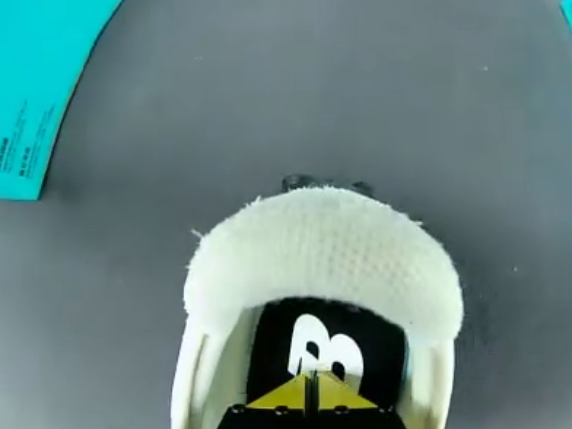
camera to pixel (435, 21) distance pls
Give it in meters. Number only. 0.164
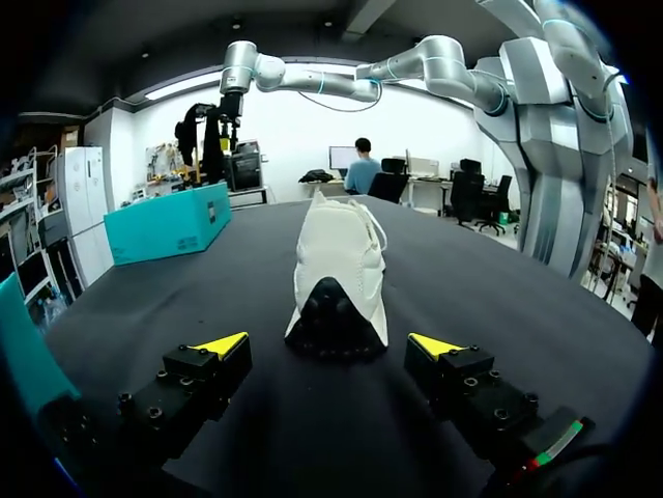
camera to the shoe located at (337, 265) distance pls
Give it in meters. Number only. 0.140
